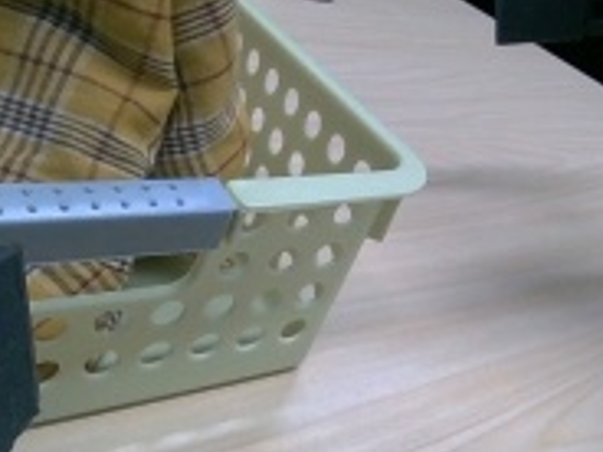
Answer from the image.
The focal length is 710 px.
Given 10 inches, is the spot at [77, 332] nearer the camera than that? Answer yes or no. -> Yes
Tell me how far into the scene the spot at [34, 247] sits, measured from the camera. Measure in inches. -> 5.3 inches
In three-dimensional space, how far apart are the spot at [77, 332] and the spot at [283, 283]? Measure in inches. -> 2.3 inches
